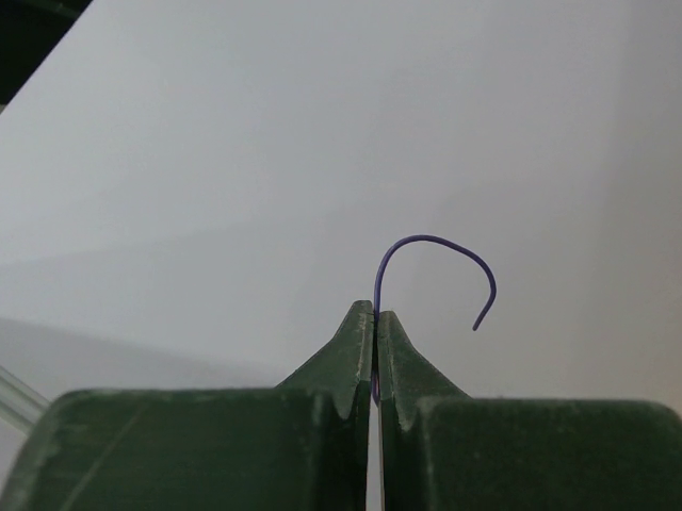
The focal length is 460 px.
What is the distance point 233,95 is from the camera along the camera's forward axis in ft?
1.66

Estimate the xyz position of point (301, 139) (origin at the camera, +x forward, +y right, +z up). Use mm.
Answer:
(514, -43, 128)

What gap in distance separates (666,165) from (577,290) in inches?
6.87

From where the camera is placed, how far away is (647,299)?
541 millimetres

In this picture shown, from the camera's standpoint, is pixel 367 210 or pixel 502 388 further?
pixel 502 388

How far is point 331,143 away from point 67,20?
2.64 m

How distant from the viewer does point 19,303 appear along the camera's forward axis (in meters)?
0.58

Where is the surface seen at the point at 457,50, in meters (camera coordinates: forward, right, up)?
(0.478, 0.124, 0.217)

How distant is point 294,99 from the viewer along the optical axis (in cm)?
50.3

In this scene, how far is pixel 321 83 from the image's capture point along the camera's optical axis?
49.7 centimetres

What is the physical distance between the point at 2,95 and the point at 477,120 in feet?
9.06

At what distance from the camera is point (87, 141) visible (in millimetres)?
527

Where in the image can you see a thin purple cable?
[441, 242]

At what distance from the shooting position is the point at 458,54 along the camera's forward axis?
0.48 metres

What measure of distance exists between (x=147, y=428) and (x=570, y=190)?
0.56 metres

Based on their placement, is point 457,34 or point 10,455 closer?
point 457,34

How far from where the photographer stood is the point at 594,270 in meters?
0.54
